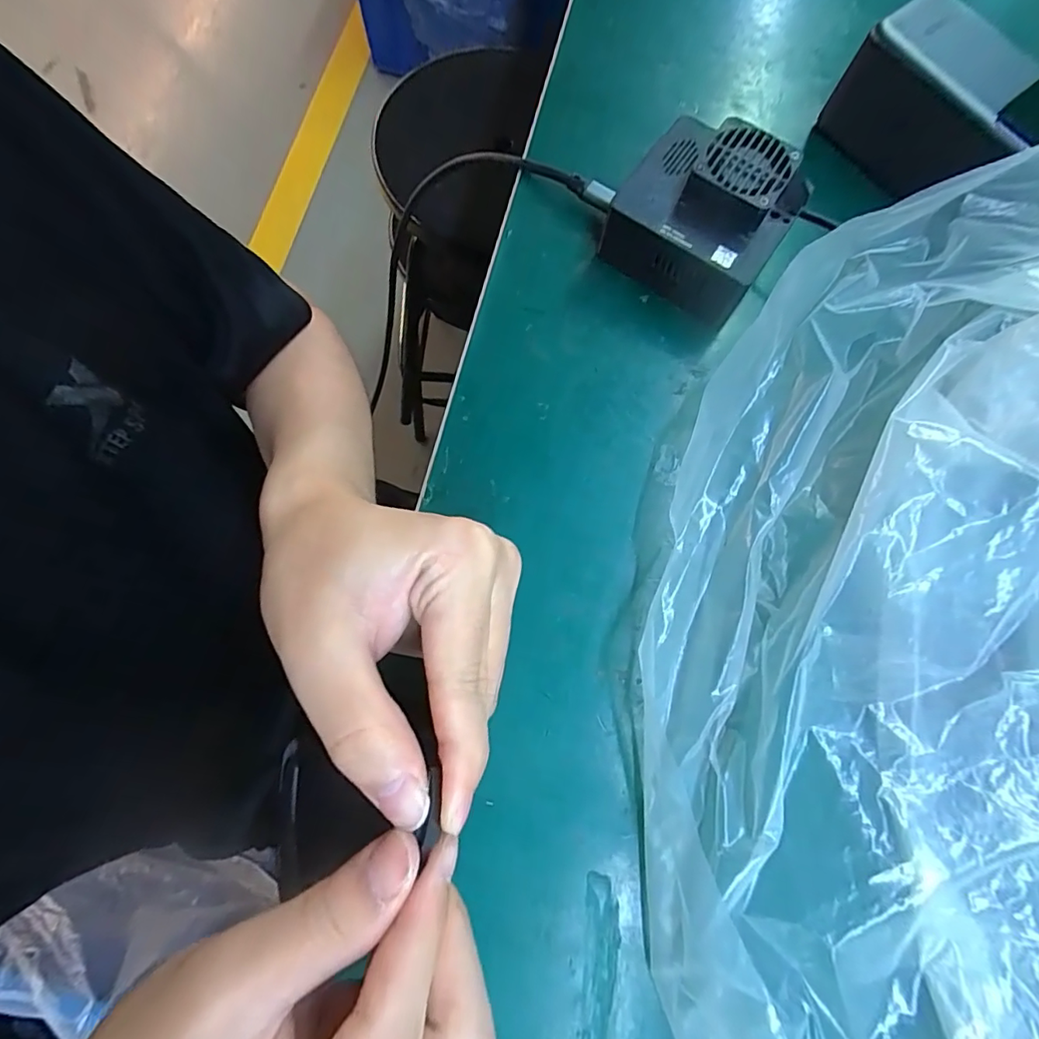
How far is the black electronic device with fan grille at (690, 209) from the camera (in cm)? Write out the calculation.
Opposite edges: (759, 127), (650, 290)
Real span ≈ 9.5 cm
Apparent span = √((759 − 650)² + (290 − 127)²) = 196 px
Focal length ≈ 510 px
Distance from the camera = focal length × real span ÷ apparent span = 510 × 9.5 ÷ 196 = 24.7 cm
